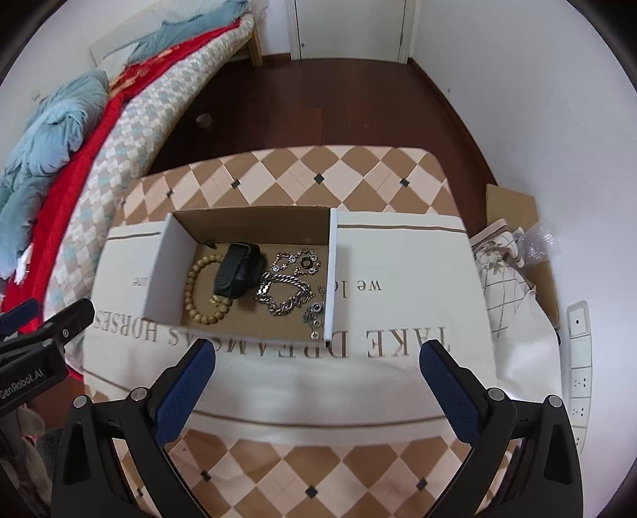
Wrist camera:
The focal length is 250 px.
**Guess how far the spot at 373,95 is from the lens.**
Around 113.7 centimetres.

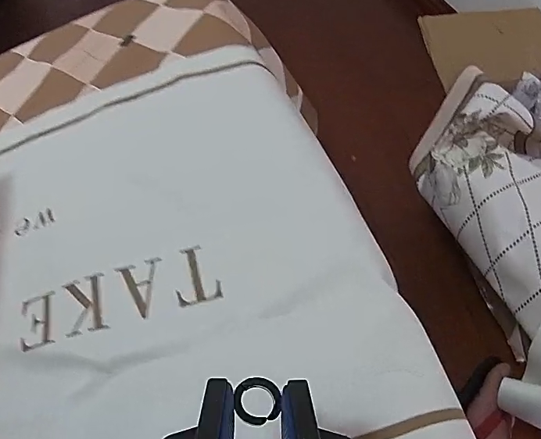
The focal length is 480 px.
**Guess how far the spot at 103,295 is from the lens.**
Around 20.3 centimetres.

